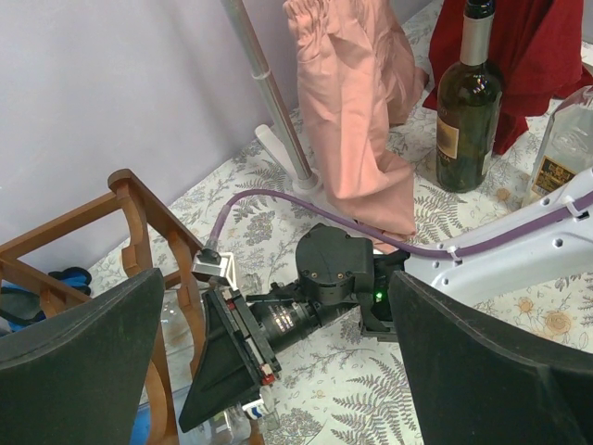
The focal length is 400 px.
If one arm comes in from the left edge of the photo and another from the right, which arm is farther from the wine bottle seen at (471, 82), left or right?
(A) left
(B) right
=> A
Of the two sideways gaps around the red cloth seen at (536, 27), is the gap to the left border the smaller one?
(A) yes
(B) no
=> B
